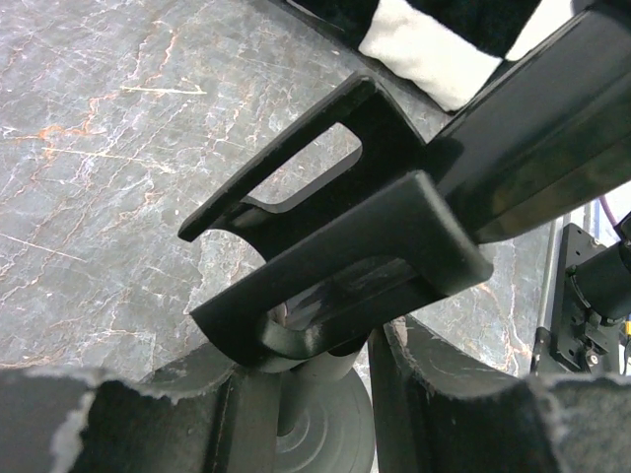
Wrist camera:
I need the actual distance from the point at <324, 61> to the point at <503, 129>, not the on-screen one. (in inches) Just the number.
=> 18.5
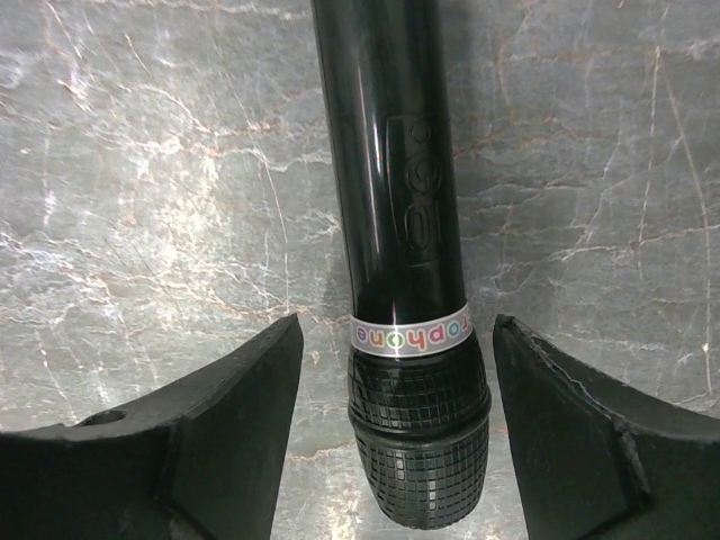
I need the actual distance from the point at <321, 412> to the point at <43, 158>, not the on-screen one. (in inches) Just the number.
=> 5.0
